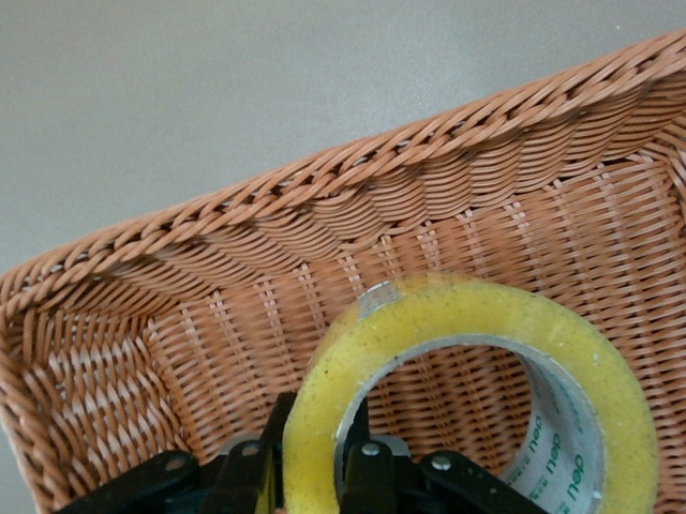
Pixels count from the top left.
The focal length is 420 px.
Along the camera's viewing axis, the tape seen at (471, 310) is 11.9 cm out.
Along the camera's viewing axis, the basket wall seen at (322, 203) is 16.0 cm out.
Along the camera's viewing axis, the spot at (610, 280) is 19.8 cm out.
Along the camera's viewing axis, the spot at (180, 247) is 16.6 cm out.
